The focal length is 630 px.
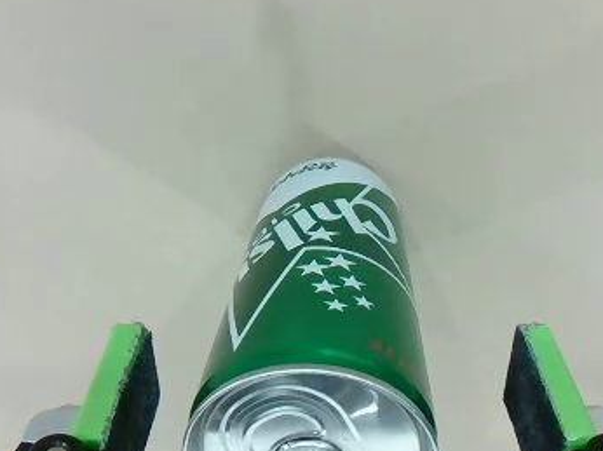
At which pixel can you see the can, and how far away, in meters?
(325, 345), 0.116 meters

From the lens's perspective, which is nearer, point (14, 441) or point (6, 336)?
point (6, 336)

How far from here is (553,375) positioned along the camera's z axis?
110mm

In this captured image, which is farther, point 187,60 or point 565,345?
point 565,345

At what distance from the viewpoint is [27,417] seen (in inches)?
11.79

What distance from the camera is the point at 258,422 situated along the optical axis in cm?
11.6

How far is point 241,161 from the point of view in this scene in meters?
0.237

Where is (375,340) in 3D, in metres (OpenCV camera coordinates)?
(0.014, 0.023, 0.122)

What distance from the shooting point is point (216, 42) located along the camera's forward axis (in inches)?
8.66

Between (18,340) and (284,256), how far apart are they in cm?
19.0

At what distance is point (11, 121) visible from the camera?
0.237 metres

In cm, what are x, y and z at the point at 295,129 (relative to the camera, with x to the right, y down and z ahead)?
(-0.2, -3.5, 23.1)

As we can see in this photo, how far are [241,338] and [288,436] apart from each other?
0.072ft

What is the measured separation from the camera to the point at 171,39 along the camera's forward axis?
0.220m

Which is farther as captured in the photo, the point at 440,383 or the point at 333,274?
the point at 440,383

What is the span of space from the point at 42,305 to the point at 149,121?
10.4 cm

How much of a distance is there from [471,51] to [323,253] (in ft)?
0.358

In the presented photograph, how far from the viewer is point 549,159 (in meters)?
0.229
